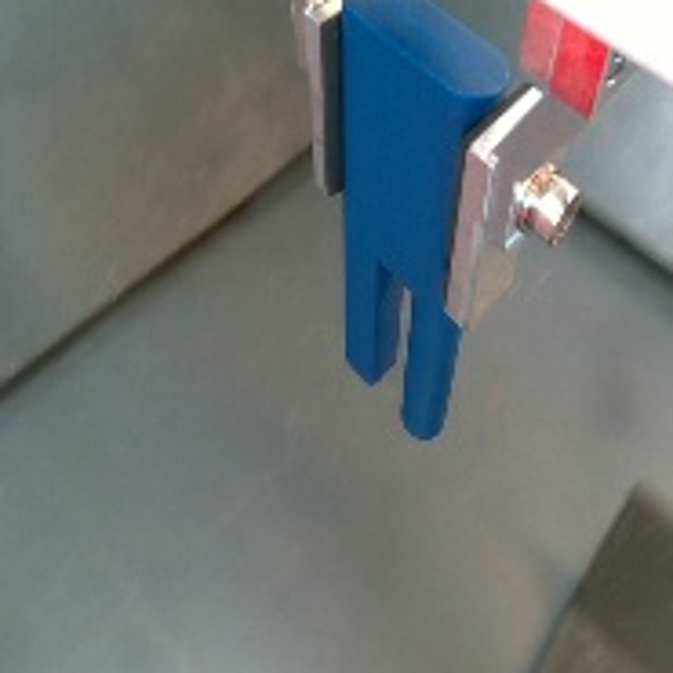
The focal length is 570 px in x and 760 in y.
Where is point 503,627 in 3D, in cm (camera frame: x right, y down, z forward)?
(6.0, 7.8, 20.0)

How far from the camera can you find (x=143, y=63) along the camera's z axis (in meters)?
0.267

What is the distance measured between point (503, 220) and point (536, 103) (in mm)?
18

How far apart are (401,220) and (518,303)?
0.154 metres

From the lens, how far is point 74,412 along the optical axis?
0.795 feet

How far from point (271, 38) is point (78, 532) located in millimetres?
202

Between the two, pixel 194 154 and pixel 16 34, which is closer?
pixel 16 34

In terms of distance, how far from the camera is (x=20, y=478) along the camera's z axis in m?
0.228

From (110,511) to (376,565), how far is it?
0.102m

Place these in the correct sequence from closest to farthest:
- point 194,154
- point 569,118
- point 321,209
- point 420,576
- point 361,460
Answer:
point 569,118
point 420,576
point 361,460
point 194,154
point 321,209

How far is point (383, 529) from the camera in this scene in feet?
0.716

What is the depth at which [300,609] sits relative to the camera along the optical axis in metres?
0.204

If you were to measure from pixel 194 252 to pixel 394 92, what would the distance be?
0.185 metres

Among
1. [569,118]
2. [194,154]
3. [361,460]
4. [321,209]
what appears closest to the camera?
[569,118]

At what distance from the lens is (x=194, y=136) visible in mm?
281

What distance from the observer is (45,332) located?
24.7 centimetres

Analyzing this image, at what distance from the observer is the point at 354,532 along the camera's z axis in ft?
0.713

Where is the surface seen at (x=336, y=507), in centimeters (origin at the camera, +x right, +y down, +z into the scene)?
(0.0, 5.0, 22.3)

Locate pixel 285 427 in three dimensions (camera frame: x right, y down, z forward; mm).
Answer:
(-21, 28, 240)

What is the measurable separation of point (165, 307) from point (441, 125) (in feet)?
0.611

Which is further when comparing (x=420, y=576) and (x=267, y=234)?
(x=267, y=234)

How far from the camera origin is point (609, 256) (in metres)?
0.291

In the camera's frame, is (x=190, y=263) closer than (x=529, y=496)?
No
